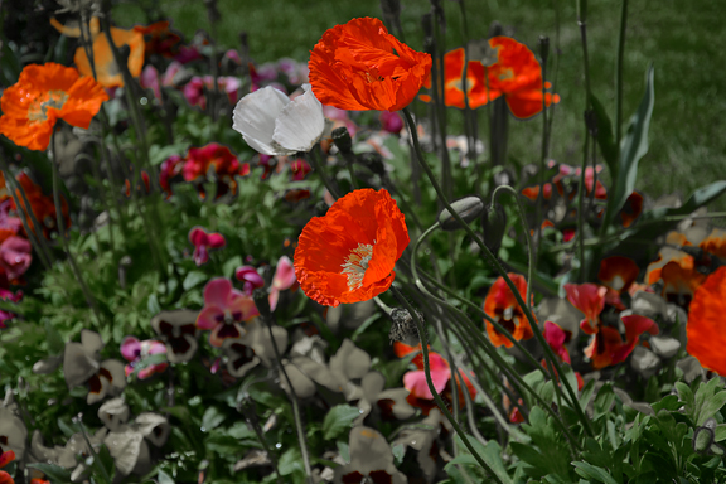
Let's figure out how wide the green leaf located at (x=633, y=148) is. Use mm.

20

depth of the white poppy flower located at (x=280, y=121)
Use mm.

445

